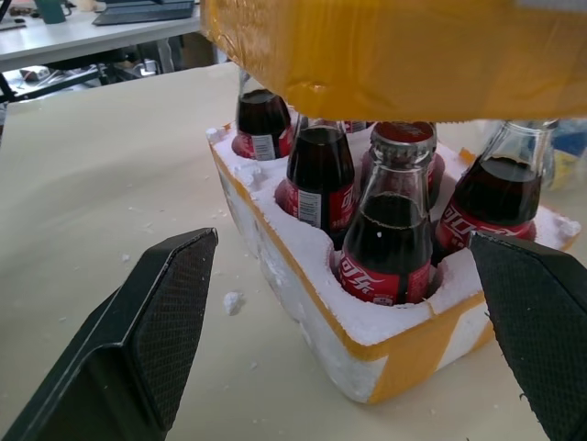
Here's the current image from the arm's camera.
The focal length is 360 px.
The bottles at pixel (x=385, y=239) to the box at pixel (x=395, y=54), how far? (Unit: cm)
11.1 cm
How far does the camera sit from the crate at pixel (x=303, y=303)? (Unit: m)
0.235 m
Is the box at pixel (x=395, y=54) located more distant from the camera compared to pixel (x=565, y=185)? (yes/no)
no
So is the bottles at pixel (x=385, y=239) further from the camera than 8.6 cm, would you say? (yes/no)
yes
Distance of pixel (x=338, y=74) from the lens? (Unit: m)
0.068 m
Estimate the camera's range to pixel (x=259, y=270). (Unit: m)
0.333 m
